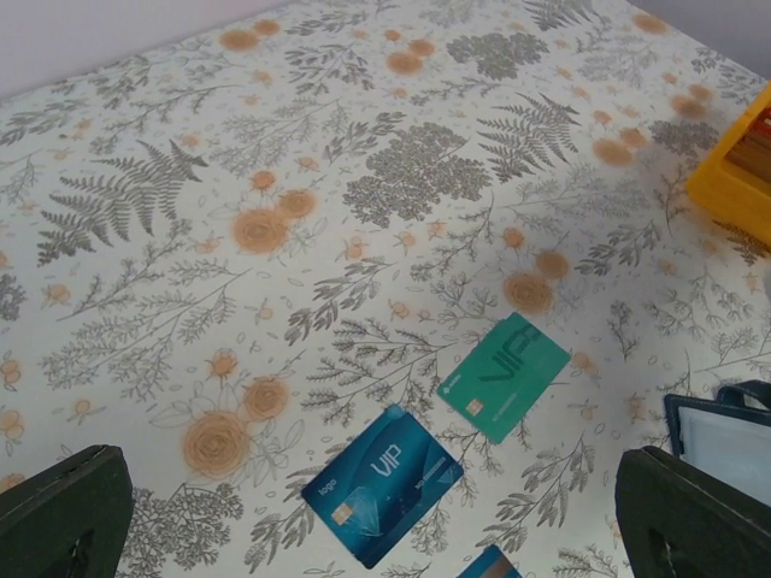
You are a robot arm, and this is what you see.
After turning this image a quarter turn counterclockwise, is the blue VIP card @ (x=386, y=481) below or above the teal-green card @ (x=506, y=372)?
below
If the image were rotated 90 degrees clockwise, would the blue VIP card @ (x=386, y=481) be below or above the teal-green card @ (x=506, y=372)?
above
